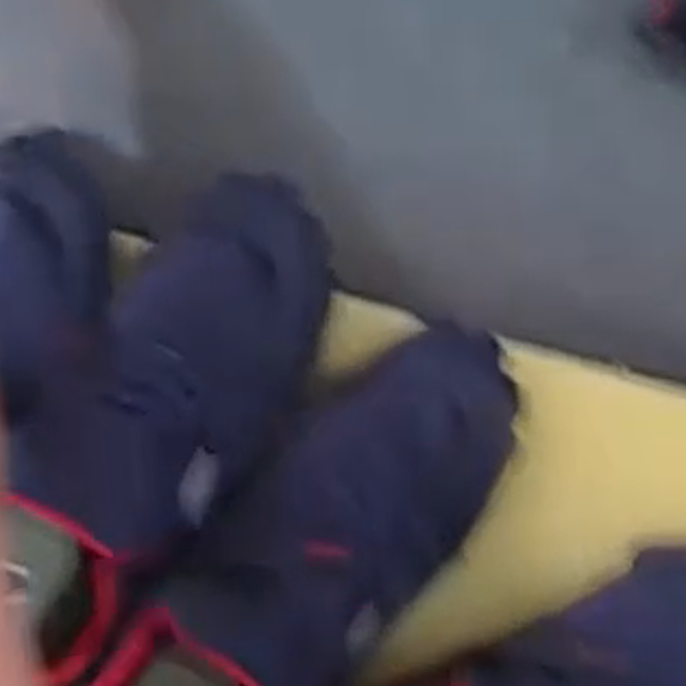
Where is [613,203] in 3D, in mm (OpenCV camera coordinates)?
(118, -60, 622)

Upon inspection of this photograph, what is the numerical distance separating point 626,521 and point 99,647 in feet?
0.696

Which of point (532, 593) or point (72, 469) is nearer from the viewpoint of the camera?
point (72, 469)

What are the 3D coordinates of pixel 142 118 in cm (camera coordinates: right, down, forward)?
(-9.0, -10.0, 63.1)

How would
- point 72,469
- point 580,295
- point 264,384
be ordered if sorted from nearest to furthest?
point 72,469 → point 264,384 → point 580,295

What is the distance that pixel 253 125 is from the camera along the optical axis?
2.077 ft

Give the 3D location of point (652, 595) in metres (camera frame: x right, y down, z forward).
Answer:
(0.117, 0.095, 0.523)

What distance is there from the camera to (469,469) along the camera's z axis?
542 mm

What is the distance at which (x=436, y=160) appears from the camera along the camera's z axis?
2.070 feet

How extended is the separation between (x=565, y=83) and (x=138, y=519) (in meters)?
0.281

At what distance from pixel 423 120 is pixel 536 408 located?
15.5 centimetres

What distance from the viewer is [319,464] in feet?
1.660

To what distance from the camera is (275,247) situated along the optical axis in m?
0.548

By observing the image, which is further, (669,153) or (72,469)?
(669,153)

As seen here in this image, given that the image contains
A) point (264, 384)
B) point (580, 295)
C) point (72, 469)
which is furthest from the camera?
point (580, 295)

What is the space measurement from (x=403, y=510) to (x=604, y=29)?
247 mm

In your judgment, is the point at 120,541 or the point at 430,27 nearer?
the point at 120,541

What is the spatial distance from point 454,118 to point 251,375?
171 mm

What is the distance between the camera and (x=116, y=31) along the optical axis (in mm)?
634

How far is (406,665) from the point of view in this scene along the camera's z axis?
1.773ft

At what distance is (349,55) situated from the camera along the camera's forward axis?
2.110 feet

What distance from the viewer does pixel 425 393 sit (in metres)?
0.521

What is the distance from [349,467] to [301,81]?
0.208 m
